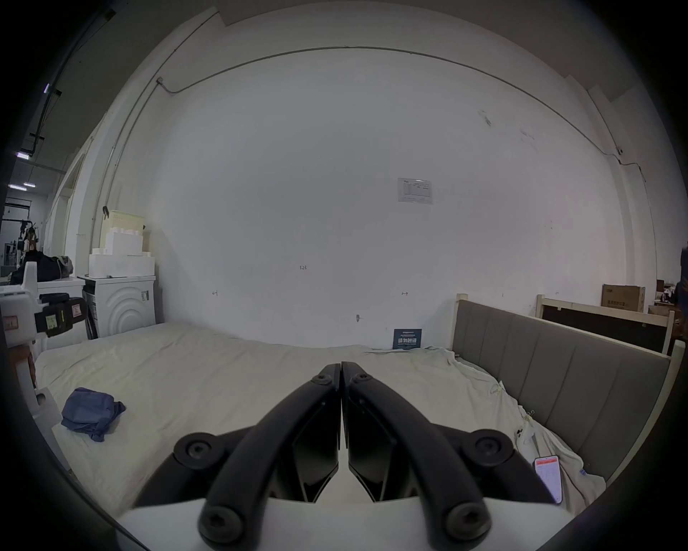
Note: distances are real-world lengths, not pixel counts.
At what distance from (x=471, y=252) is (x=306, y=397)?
1367mm

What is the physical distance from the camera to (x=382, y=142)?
1150 millimetres

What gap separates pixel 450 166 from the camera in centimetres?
113.0

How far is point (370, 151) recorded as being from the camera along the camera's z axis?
3.794ft

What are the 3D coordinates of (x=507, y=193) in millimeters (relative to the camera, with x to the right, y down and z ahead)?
(1210, -608, 1109)

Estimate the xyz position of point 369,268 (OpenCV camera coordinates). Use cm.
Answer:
(14.8, -4.6, 117.2)

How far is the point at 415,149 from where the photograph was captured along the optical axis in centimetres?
114.0

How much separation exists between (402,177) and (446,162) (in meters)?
0.359

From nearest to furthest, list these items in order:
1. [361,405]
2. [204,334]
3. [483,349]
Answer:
1. [361,405]
2. [483,349]
3. [204,334]

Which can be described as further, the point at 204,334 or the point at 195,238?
the point at 195,238

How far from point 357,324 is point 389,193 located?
806 mm

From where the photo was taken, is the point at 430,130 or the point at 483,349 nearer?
the point at 483,349

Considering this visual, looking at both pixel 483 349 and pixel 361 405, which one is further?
pixel 483 349

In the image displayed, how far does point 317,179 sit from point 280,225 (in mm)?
371

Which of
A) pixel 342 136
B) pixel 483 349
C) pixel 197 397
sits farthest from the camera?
pixel 342 136

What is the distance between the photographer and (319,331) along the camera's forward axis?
1.186 meters

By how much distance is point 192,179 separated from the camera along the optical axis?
1222 millimetres

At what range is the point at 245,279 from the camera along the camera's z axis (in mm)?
1206

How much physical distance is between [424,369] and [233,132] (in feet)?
6.679

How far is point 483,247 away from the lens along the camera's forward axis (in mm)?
1132

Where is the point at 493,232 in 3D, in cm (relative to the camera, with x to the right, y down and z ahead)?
(101.3, -29.3, 112.5)

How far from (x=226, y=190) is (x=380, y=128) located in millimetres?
1156

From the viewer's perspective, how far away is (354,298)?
117.8 centimetres
